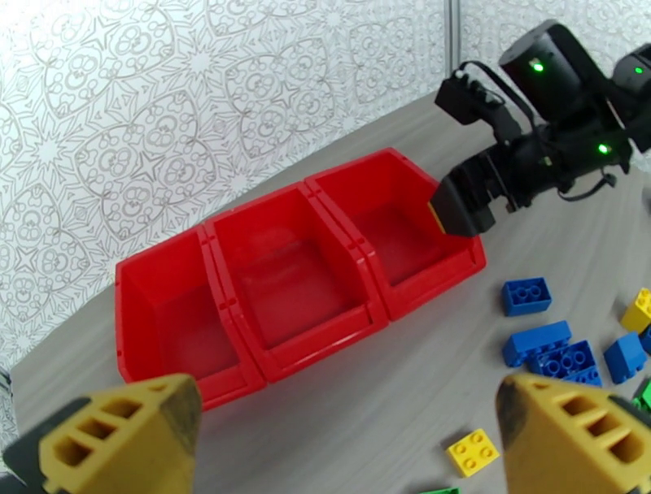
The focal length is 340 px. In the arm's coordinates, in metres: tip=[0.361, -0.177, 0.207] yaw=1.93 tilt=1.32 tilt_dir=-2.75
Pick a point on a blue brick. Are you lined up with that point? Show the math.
Blue brick: pixel (527, 344)
Where the gripper would land if it went straight down: (371, 476)
Gap right in the image ≈ 0.146 m
Gap up in the image ≈ 0.091 m
Image right, in the arm's axes = (cos(yaw), sin(yaw)) = (cos(1.93), sin(1.93)) = (-0.352, 0.936)
Image up, in the arm's axes = (-sin(yaw), cos(yaw)) = (-0.936, -0.352)
Move = gap right · image right + gap up · image up = 0.146 · (-0.352, 0.936) + 0.091 · (-0.936, -0.352) = (-0.137, 0.105) m
Goal = tip + move = (0.361, -0.177) + (-0.137, 0.105) = (0.224, -0.072) m
Distance to move = √((-0.137)² + 0.105²) = 0.173 m
Lined up (within 0.02 m)? 0.173 ≥ 0.02, so no
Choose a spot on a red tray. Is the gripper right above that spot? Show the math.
Red tray: pixel (297, 282)
Where the gripper would land if it went straight down: (371, 476)
Gap right in the image ≈ -0.070 m
Gap up in the image ≈ 0.210 m
Image right, in the arm's axes = (cos(yaw), sin(yaw)) = (cos(1.93), sin(1.93)) = (-0.352, 0.936)
Image up, in the arm's axes = (-sin(yaw), cos(yaw)) = (-0.936, -0.352)
Move = gap right · image right + gap up · image up = -0.070 · (-0.352, 0.936) + 0.210 · (-0.936, -0.352) = (-0.172, -0.139) m
Goal = tip + move = (0.361, -0.177) + (-0.172, -0.139) = (0.189, -0.316) m
Distance to move = √((-0.172)² + (-0.139)²) = 0.221 m
Lined up (within 0.02 m)? 0.221 ≥ 0.02, so no
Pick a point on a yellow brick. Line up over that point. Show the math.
Yellow brick: pixel (473, 452)
Where the gripper would land if it went straight down: (371, 476)
Gap right in the image ≈ 0.082 m
Gap up in the image ≈ 0.007 m
Image right, in the arm's axes = (cos(yaw), sin(yaw)) = (cos(1.93), sin(1.93)) = (-0.352, 0.936)
Image up, in the arm's axes = (-sin(yaw), cos(yaw)) = (-0.936, -0.352)
Move = gap right · image right + gap up · image up = 0.082 · (-0.352, 0.936) + 0.007 · (-0.936, -0.352) = (-0.035, 0.074) m
Goal = tip + move = (0.361, -0.177) + (-0.035, 0.074) = (0.326, -0.103) m
Distance to move = √((-0.035)² + 0.074²) = 0.082 m
Already lined up (within 0.02 m)? 0.082 ≥ 0.02, so no
